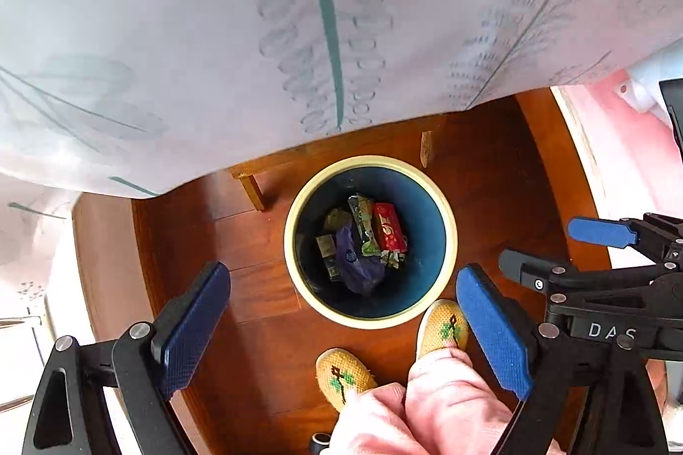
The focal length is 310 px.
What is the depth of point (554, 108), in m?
0.461
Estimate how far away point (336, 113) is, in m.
0.148
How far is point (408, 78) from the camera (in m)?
0.132
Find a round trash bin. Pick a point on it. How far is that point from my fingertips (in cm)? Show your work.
Where the fingertips would meet: pixel (341, 265), depth ≈ 13.1 cm
Round trash bin: pixel (408, 291), depth ≈ 43.4 cm
Forward = object depth - fingertip depth = 43.4 - 13.1 = 30.3 cm
Right of the fingertips ≈ 10.1 cm
Down from the fingertips ≈ 12.3 cm
Distance = √(forward² + right² + down²) = √(30.3² + 10.1² + 12.3²) = 34.2 cm
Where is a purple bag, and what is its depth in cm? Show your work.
Pixel: (361, 272)
Edges: (335, 241), (376, 286)
Apparent span = √((376 - 335)² + (286 - 241)²) = 61 px
Actual span ≈ 10.7 cm
Distance from the camera = focal length · actual span / apparent span = 310 · 10.7 / 61 = 54.4 cm
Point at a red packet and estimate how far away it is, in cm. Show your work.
Pixel: (386, 230)
Edges: (379, 202), (394, 250)
Apparent span = √((394 - 379)² + (250 - 202)²) = 50 px
Actual span ≈ 8.9 cm
Distance from the camera = focal length · actual span / apparent span = 310 · 8.9 / 50 = 55.2 cm
